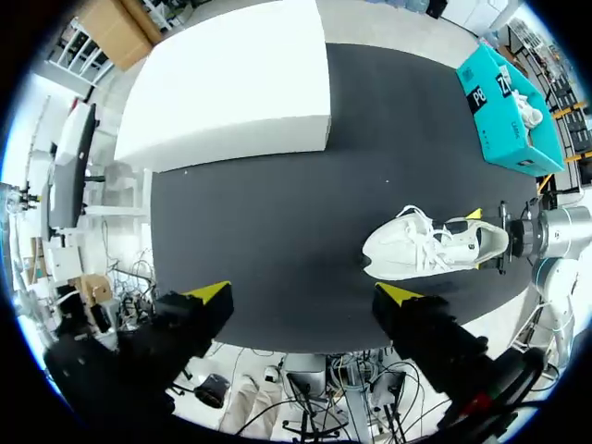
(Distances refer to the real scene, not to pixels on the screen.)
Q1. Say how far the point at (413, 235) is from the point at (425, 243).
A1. 2.4 cm

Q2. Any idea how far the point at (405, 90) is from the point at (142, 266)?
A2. 194.7 cm

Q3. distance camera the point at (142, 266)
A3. 122.5 cm

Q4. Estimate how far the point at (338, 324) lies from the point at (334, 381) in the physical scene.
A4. 88.8 cm

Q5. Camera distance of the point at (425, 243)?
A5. 24.4 cm

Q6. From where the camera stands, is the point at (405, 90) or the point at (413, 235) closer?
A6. The point at (413, 235)

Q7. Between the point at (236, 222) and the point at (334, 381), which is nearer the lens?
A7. The point at (236, 222)

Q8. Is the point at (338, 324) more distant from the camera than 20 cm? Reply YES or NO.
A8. YES

